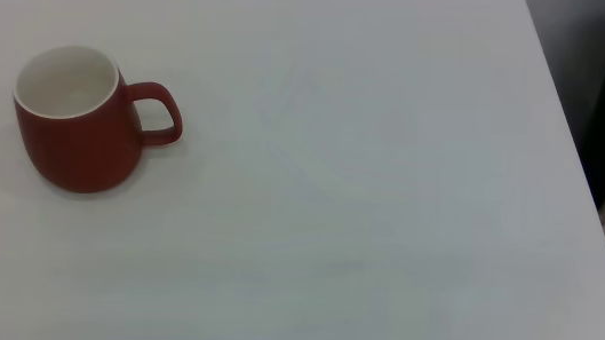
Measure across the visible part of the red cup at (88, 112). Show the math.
Real size ≈ 10.6 cm
Edge pixels: (44, 53), (132, 169)
Size in pixels = √((132 − 44)² + (169 − 53)²) = 146 px
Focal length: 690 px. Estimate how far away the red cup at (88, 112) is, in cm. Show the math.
Distance = focal length × real size / size in pixels = 690 × 10.6 / 146 = 50.1 cm
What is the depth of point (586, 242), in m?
0.510
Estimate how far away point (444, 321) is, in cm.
48.1
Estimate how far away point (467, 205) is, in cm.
52.9
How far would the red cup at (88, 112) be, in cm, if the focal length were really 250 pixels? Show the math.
Distance = focal length × real size / size in pixels = 250 × 10.6 / 146 = 18.2 cm
